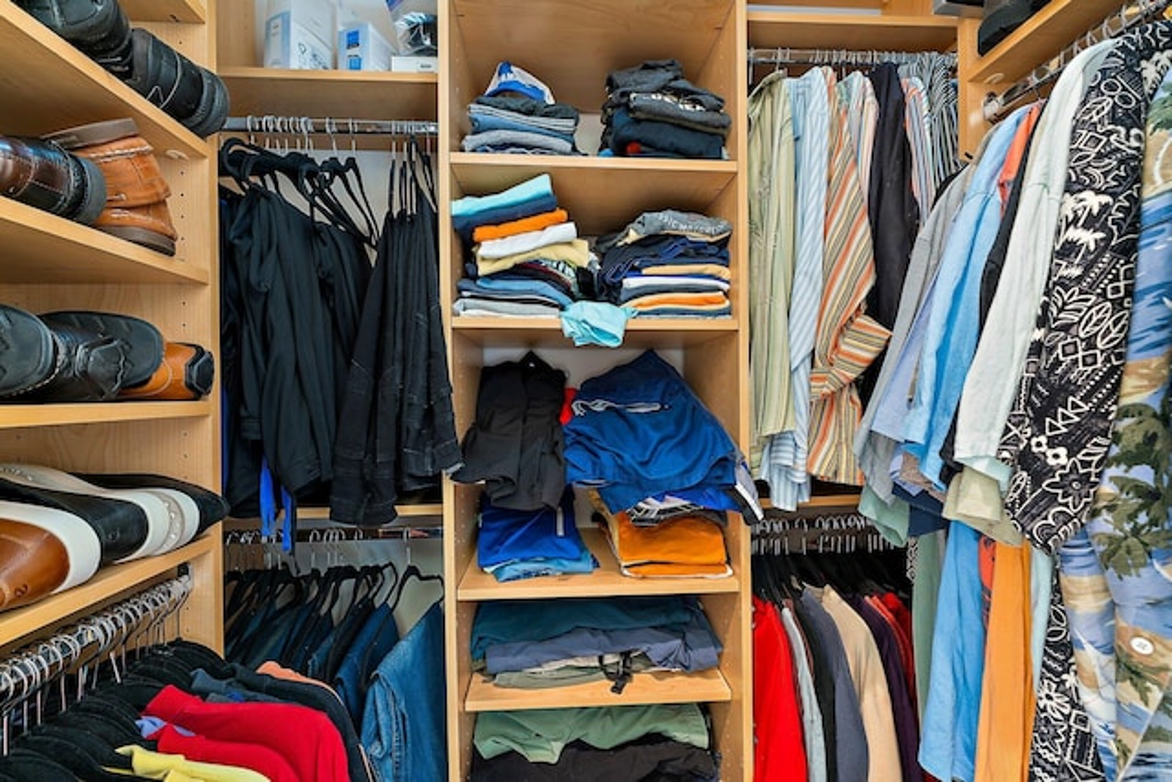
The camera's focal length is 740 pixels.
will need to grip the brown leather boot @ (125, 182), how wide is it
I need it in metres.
0.12
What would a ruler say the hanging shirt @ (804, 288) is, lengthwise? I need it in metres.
0.81
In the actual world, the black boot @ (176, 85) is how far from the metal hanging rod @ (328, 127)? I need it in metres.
0.38
